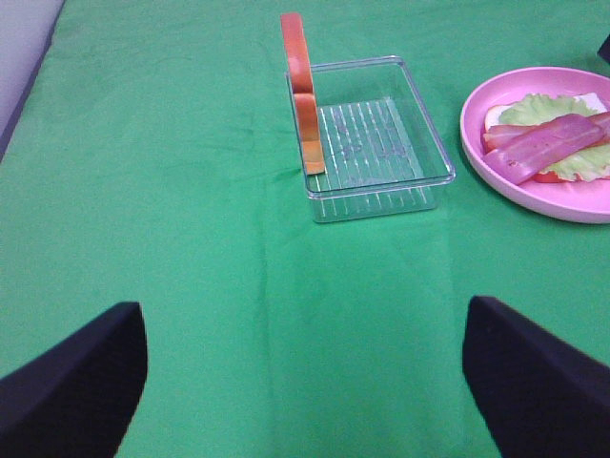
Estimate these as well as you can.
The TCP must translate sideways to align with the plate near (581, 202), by 262 mm right.
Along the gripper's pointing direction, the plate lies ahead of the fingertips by 308 mm.
